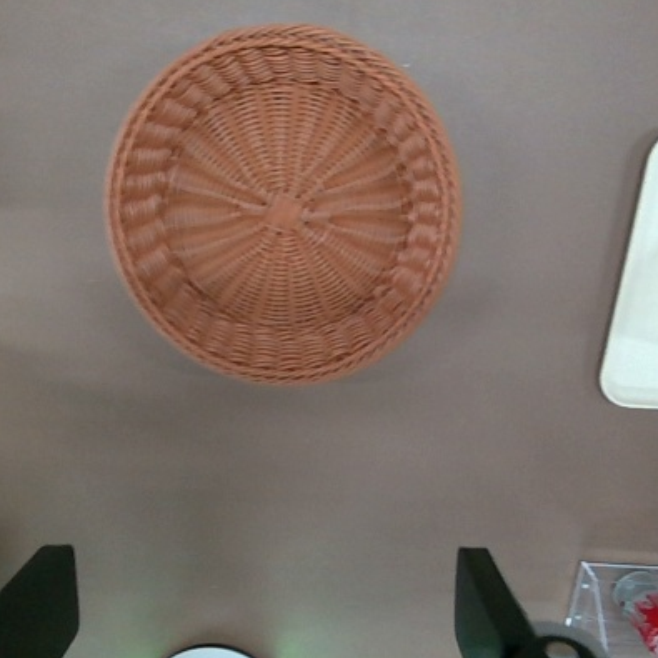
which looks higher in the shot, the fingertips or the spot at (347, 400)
In the shot, the spot at (347, 400) appears higher than the fingertips.

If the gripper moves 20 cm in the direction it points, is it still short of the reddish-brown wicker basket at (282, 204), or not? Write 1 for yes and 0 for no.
1

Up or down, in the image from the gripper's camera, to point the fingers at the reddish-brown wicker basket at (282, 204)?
Head up to aim at the reddish-brown wicker basket at (282, 204).

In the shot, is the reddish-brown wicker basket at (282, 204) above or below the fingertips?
In the shot, the reddish-brown wicker basket at (282, 204) is above the fingertips.

